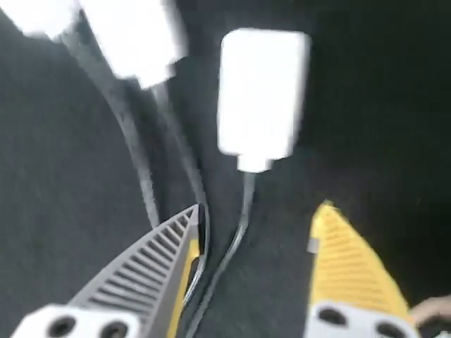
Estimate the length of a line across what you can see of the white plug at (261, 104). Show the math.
True size ~ 6.1 cm
Opposite edges: (256, 171), (267, 30)
Apparent size = sqrt((267 - 256)**2 + (171 - 30)**2) = 141 px
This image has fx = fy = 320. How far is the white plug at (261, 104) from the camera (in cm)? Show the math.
Depth = focal length * true size / apparent size = 320 * 6.1 / 141 = 13.8 cm
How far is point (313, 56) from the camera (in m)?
0.142
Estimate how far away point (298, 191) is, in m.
0.156
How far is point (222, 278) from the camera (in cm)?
17.5
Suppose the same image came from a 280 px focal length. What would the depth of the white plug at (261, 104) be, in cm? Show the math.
Depth = focal length * true size / apparent size = 280 * 6.1 / 141 = 12.1 cm
